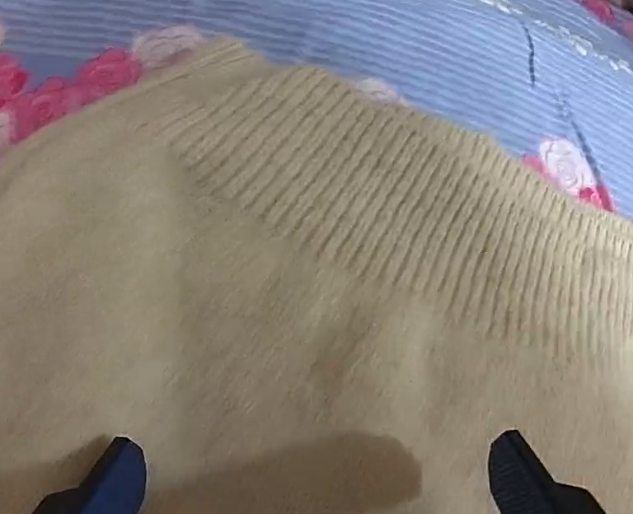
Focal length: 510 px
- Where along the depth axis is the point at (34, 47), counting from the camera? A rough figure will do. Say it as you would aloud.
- Eighteen centimetres
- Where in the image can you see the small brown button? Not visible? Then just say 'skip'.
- skip
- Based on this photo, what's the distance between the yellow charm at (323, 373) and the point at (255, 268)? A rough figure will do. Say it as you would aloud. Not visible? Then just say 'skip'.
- skip
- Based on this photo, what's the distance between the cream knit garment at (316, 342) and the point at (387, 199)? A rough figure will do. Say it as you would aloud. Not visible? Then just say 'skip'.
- Six centimetres
